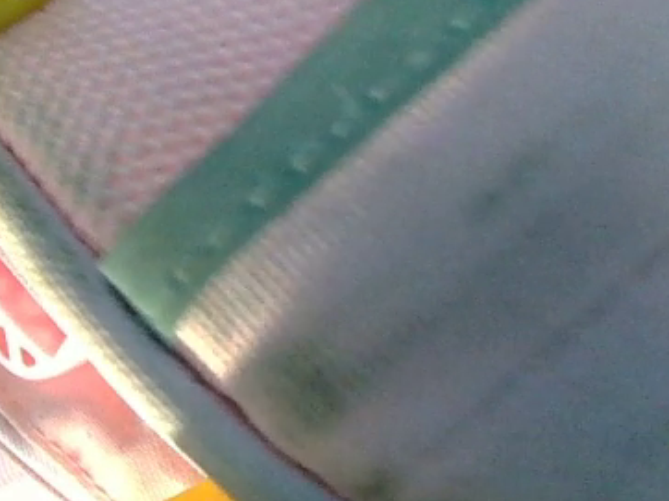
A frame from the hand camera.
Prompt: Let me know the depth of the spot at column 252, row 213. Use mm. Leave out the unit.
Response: 68

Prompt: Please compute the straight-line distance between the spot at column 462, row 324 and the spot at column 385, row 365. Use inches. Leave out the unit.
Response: 0.3

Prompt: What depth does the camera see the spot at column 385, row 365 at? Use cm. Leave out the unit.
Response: 6.6

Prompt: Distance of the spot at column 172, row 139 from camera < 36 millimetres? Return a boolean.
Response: false

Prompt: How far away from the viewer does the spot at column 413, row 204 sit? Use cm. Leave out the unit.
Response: 6.6

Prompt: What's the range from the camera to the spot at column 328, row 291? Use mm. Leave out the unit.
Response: 66

